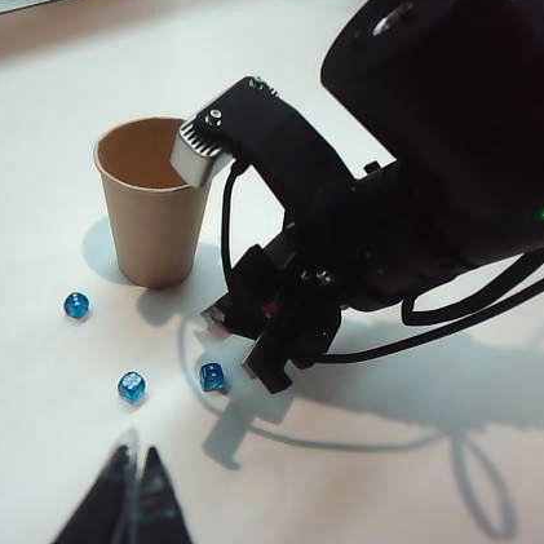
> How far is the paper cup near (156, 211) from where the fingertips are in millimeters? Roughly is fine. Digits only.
241
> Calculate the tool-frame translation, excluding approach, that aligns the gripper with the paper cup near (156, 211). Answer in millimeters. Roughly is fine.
left: 13, down: 69
